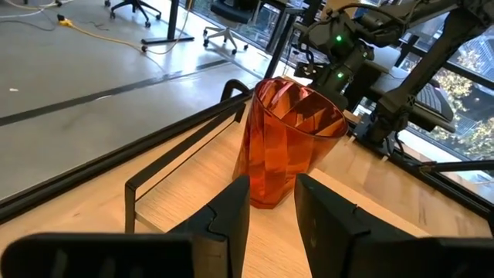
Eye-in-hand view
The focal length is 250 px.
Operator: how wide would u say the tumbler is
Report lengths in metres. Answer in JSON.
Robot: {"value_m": 0.074}
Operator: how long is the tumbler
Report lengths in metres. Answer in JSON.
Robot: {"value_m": 0.120}
